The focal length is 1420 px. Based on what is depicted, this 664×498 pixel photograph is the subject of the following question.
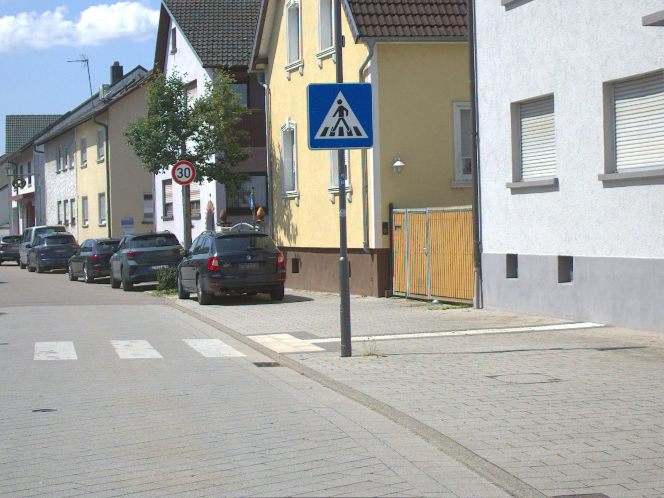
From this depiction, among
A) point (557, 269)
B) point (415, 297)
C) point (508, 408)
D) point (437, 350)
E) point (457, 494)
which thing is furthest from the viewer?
point (415, 297)

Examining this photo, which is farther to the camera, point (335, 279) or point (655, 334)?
point (335, 279)

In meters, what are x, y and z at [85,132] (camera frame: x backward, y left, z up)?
(-69.56, 12.07, 5.68)

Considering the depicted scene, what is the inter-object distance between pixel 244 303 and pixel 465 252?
5395mm

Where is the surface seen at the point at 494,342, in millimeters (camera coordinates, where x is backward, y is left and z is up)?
(-17635, -2019, -1156)

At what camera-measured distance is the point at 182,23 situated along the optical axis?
155ft

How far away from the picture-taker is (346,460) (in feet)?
30.2

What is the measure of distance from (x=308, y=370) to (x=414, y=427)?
183 inches

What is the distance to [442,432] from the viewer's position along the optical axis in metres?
10.3

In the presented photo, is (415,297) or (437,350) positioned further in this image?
(415,297)

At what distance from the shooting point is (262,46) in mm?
42748

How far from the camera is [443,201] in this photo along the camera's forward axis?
2865 cm

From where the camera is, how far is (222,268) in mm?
28357

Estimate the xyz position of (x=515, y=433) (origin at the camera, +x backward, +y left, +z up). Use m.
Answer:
(-10.10, -1.30, -1.30)

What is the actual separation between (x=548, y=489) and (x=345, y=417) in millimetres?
3365

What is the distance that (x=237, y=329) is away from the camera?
2157 cm

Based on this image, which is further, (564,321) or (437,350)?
(564,321)

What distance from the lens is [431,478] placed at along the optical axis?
859 centimetres

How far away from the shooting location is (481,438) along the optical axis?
9.97 m

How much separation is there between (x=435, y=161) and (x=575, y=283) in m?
8.23

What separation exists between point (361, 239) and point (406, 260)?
1936 mm

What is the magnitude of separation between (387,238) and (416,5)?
4.74 m

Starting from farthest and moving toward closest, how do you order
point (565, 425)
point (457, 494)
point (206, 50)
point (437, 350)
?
point (206, 50) > point (437, 350) > point (565, 425) > point (457, 494)
